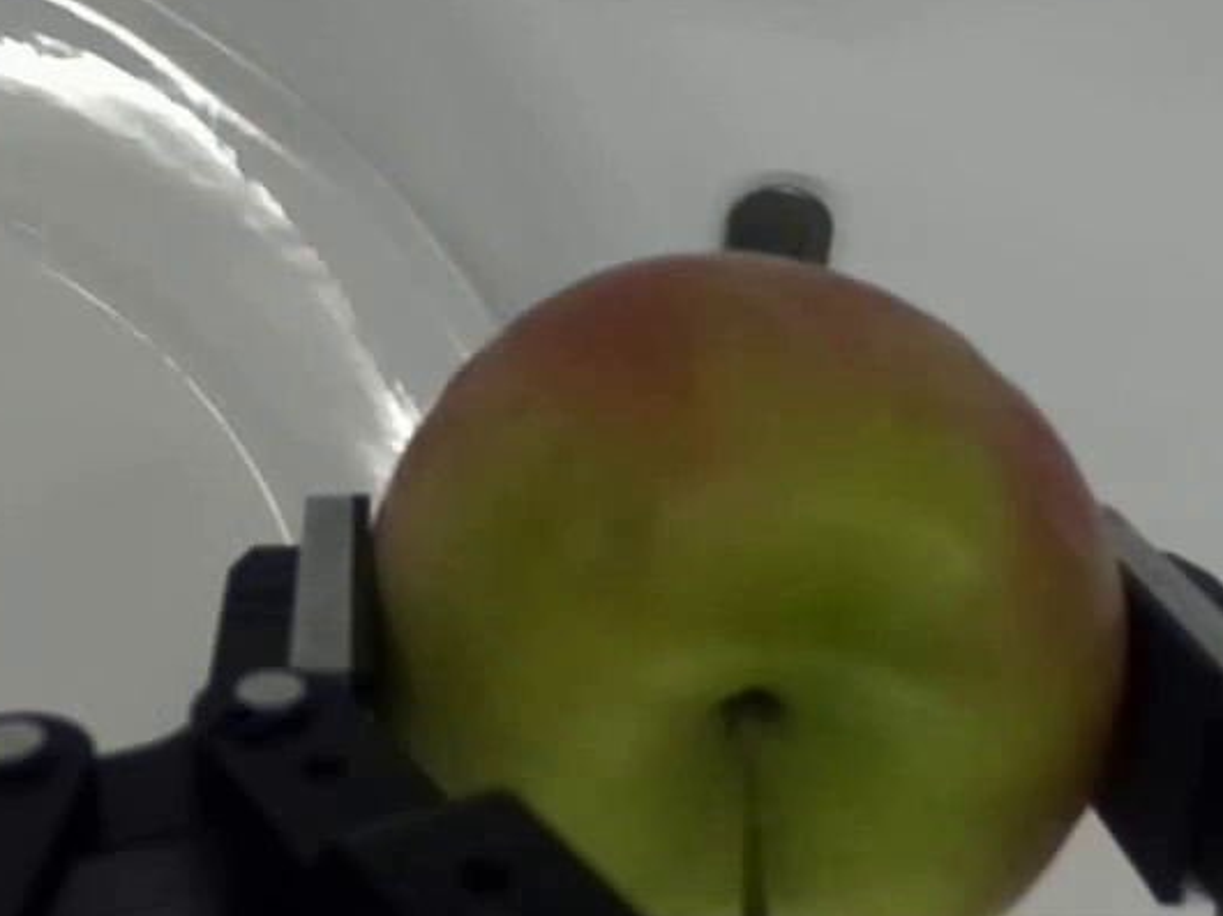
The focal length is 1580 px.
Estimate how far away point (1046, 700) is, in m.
0.133
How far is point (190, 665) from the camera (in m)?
0.263
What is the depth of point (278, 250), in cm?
23.1
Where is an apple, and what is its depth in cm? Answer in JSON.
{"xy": [744, 559], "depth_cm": 12.8}
